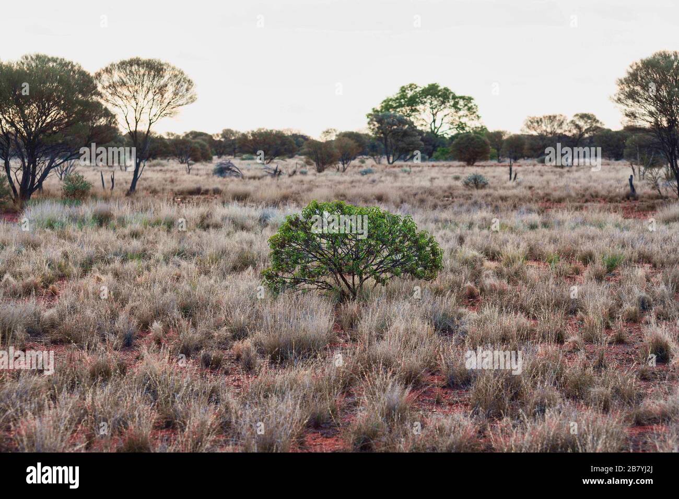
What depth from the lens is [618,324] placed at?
5094mm

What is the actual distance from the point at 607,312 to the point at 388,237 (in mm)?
2885

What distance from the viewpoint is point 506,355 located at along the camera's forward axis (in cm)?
427

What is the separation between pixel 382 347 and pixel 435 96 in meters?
68.3

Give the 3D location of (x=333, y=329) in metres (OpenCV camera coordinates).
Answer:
(-0.07, 0.96, 5.28)

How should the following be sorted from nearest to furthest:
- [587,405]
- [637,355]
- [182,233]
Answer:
[587,405] < [637,355] < [182,233]

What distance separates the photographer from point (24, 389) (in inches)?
134

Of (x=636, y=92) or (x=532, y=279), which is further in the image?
(x=636, y=92)

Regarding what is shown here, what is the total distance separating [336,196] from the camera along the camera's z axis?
18844 mm

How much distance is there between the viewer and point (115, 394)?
3.41 meters

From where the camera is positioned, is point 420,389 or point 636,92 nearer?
point 420,389

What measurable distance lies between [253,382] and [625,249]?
329 inches

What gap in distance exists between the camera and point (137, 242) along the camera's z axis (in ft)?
29.7

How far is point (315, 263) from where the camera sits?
6730 mm

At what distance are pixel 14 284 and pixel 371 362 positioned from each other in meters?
5.28

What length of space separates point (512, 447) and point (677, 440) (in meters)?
1.10

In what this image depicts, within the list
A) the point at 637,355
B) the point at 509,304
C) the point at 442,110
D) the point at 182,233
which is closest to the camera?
the point at 637,355

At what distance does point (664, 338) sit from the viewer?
4.51 metres

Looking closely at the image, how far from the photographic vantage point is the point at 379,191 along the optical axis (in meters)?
19.5

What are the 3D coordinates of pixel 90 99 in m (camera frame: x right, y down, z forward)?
(-9.95, -5.99, 17.52)

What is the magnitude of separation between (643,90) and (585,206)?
470 centimetres

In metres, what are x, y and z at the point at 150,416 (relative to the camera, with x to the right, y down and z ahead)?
(-1.34, 1.19, 3.12)
